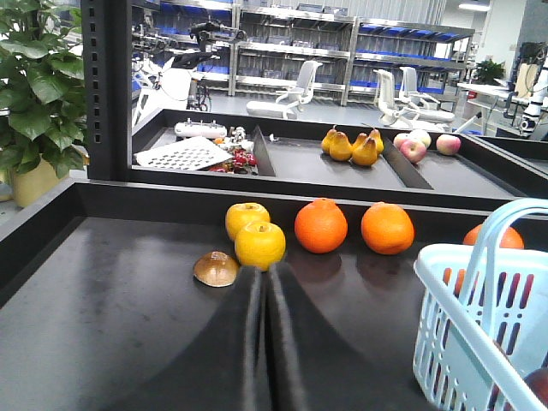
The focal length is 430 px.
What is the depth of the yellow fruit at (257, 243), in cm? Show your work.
Physical size ≈ 7.8 cm
Edge pixels: (235, 237), (284, 252)
Size in pixels = √((284 - 235)² + (252 - 237)²) = 51 px
Distance from the camera = focal length × physical size / size in pixels = 430 × 7.8 / 51 = 65.8 cm
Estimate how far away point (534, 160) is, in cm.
157.9
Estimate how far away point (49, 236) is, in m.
0.67
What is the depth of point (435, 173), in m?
1.31
